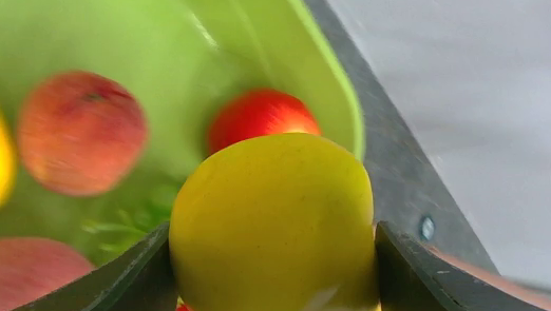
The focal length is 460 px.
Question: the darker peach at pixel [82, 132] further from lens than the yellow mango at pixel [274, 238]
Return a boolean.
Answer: True

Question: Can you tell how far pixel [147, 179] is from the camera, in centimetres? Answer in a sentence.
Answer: In this image, the depth of pixel [147, 179] is roughly 31.1 centimetres.

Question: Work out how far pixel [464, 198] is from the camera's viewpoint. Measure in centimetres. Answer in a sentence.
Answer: Pixel [464, 198] sits 70.4 centimetres from the camera.

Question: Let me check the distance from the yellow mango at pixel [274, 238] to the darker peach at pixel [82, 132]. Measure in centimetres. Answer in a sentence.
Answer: The 3D distance between the yellow mango at pixel [274, 238] and the darker peach at pixel [82, 132] comes to 15.0 centimetres.

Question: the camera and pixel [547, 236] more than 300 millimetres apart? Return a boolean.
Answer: True

